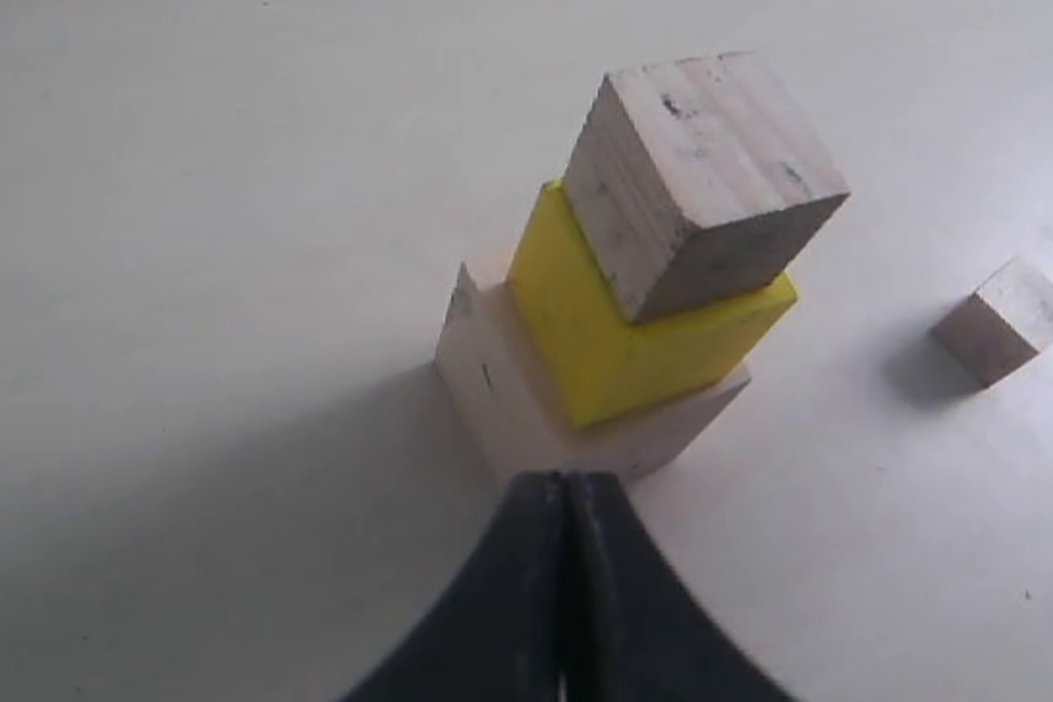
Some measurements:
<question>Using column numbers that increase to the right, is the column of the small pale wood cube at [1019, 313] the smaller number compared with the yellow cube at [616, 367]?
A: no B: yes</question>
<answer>A</answer>
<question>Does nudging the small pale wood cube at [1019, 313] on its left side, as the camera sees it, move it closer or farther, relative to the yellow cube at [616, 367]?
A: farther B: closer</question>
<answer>A</answer>
